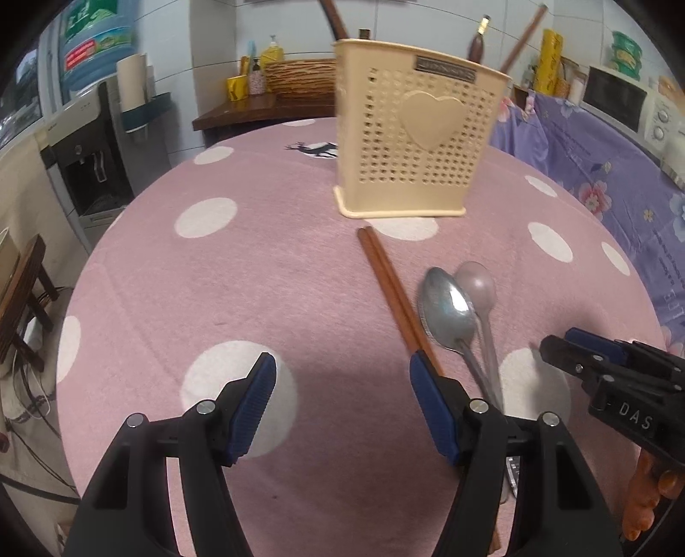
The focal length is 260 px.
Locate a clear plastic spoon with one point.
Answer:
(477,287)

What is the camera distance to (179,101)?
0.57 meters

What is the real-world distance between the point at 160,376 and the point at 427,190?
25.6cm

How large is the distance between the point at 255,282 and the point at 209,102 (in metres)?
0.90

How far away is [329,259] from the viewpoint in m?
0.20

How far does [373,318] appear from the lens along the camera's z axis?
0.16 m

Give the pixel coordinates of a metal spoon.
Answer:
[447, 312]

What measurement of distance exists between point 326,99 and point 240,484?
849 millimetres

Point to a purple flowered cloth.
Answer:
(599, 171)

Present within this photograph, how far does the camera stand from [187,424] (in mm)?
60

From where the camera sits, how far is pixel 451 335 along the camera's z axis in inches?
5.81

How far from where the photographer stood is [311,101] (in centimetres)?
63.4

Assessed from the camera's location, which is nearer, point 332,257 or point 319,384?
point 319,384

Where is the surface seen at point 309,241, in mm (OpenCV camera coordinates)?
(-27, -38, 210)

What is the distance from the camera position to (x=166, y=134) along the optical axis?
65.6 centimetres

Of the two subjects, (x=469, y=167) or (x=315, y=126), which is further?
(x=315, y=126)

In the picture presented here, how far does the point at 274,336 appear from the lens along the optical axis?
0.15 metres

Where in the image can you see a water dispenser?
(94, 141)

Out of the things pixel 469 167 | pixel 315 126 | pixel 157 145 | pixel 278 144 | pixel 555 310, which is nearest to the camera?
pixel 555 310

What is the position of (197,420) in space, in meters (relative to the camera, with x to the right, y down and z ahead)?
(-0.043, 0.040, 0.062)

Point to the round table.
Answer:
[214,278]

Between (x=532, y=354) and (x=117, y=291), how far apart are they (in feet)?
1.09

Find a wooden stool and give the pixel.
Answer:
[25, 291]
